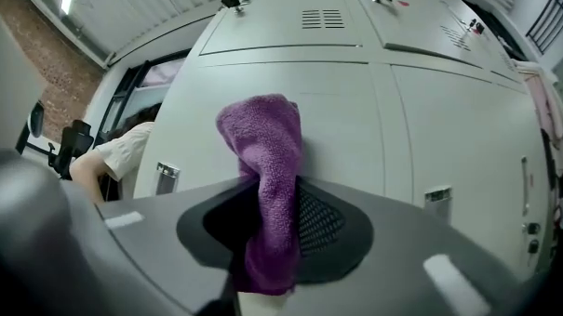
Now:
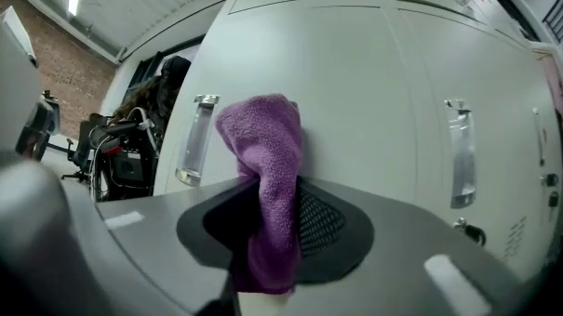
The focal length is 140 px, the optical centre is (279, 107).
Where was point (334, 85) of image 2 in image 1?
hidden
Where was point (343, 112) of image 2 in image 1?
hidden
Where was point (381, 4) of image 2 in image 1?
[369, 58]
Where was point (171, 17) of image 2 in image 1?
[161, 27]
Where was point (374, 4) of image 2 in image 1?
[362, 58]
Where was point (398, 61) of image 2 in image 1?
[380, 146]
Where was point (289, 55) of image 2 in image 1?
hidden
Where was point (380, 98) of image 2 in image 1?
hidden
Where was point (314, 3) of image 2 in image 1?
[292, 53]
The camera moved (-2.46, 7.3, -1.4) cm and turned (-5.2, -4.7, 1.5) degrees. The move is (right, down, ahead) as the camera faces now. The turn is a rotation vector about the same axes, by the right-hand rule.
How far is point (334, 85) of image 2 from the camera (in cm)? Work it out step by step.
Match in image 1: hidden, so can't triangulate
Estimated depth ≈ 13.1 cm
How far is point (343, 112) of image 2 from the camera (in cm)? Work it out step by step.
Match in image 1: hidden, so can't triangulate
Estimated depth ≈ 12.0 cm
